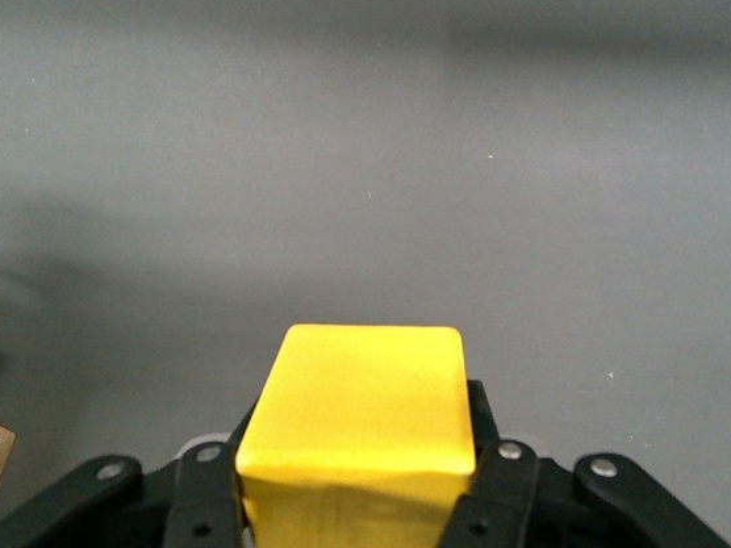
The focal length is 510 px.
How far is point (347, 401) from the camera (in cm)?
12.1
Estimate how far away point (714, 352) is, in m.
0.51
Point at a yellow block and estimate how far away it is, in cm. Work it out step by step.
Position in the image: (356, 456)
Opposite edges: (245, 436), (471, 436)
Size in pixels = 471 - 245 = 226 px
True size ~ 5.0 cm
Distance = focal length * true size / size in pixels = 510 * 5.0 / 226 = 11.3 cm
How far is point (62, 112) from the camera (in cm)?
55.4
